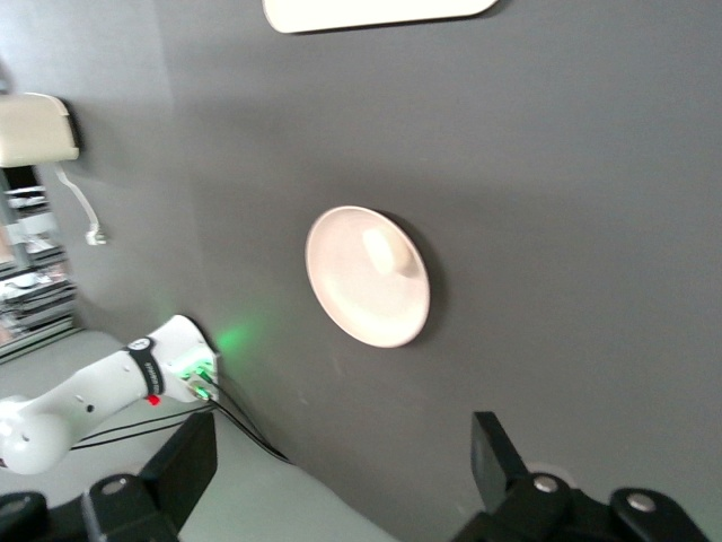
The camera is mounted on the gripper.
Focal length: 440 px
How far does the spot at pixel <402, 164> lie from the point of view of this shot? No need to be exact. Don't use digits.

Five hundred eight millimetres

depth from camera for the spot at pixel <342, 270>
No need to be exact. Don't use digits.

Six hundred twenty-four millimetres

Give me the range from the camera to the spot at pixel <623, 79>. No need to be exact. Don't use digits.

Three hundred fifty-four millimetres

For the log: distance between the spot at pixel <623, 79> and the spot at pixel <342, 270>? No need to be exact. Don't use digits.

Three hundred ninety-five millimetres

distance camera the spot at pixel <56, 497>
No need to be exact. Don't use digits.

Eight hundred seventy-nine millimetres

Tell me the distance from the viewpoint to the spot at pixel <217, 294>. No need to be exact. Don't use digits.

Eight hundred seventy-four millimetres

Range to the spot at pixel <173, 162>? No need to be exact. Don't use digits.

Seven hundred ninety-eight millimetres

